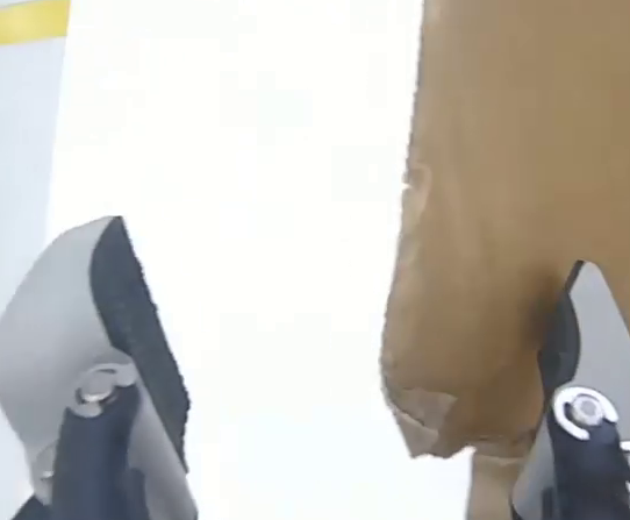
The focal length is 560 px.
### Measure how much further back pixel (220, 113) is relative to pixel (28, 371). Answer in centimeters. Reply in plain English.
32.2 centimeters more distance.

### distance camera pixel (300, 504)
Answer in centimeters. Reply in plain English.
Roughly 36.3 centimeters from the viewpoint.

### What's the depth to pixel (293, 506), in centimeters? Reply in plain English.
36.4 centimeters from the camera.

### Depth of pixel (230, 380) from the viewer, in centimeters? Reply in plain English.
It's about 38.8 centimeters away.

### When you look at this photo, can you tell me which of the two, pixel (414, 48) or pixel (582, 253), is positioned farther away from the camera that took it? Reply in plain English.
Looks like pixel (414, 48).

